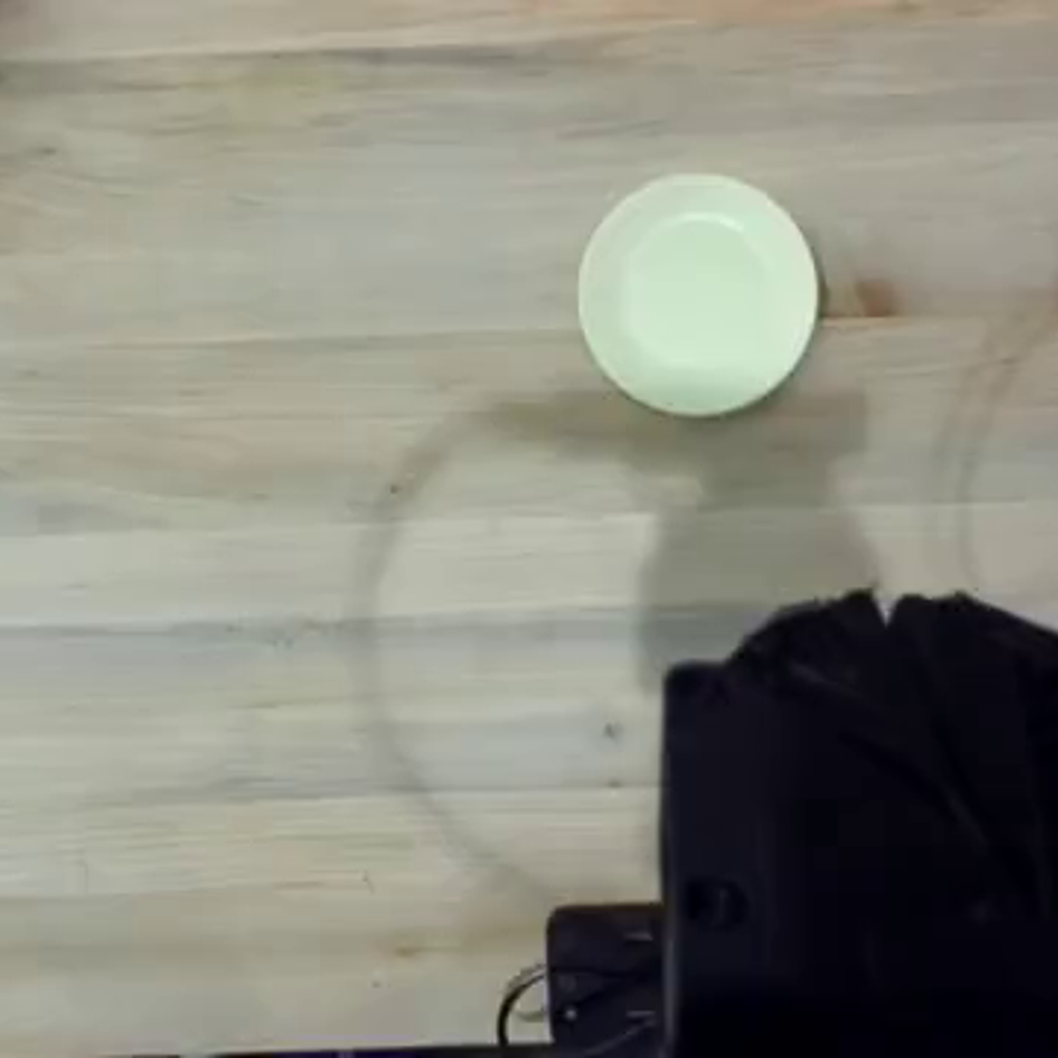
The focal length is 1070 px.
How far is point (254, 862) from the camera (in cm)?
54.3
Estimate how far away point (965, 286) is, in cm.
52.2
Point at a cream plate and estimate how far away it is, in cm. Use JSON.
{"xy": [697, 280], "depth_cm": 51.9}
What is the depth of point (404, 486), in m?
0.531
